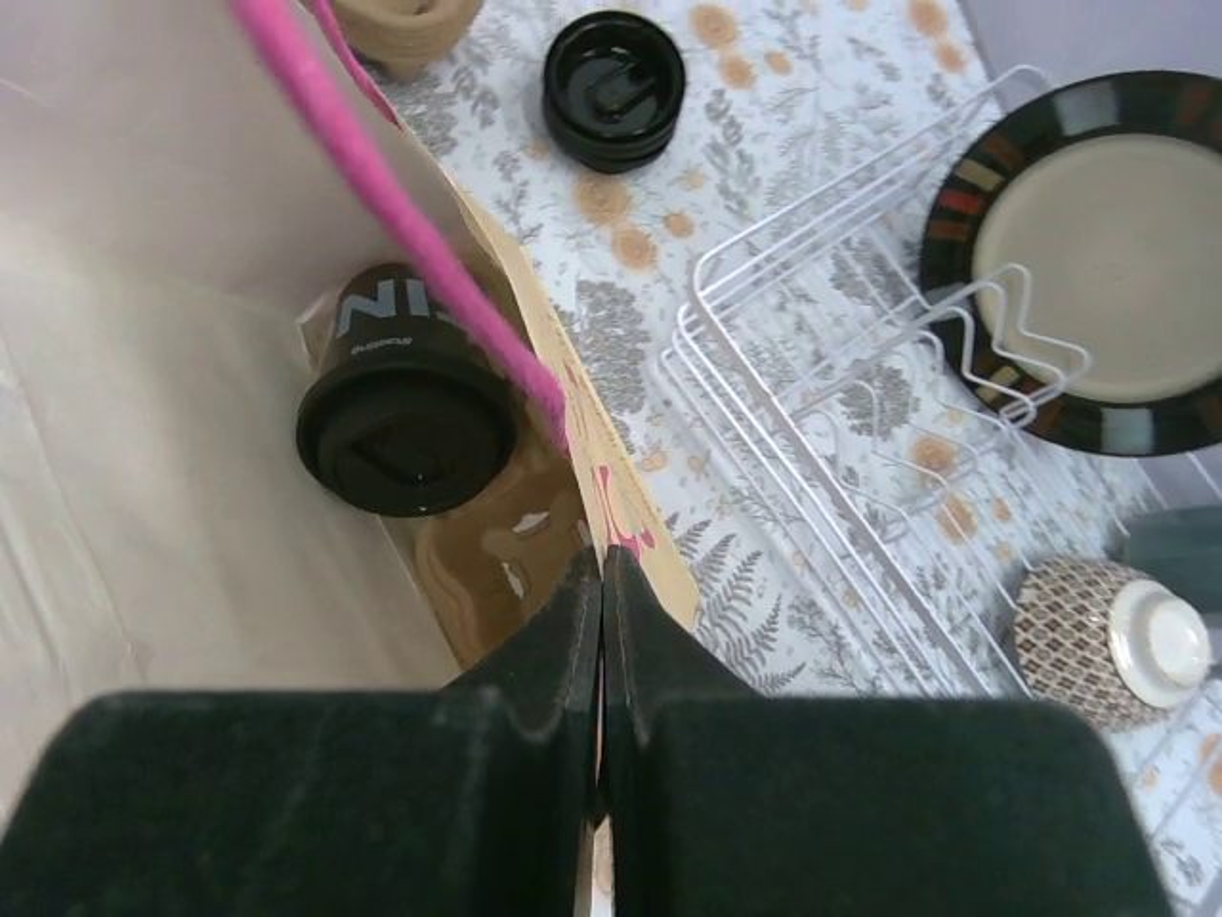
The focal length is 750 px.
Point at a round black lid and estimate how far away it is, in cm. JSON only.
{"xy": [611, 86], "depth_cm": 47.6}
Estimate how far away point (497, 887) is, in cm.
4.0
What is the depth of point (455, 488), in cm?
31.0
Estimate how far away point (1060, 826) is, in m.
0.03
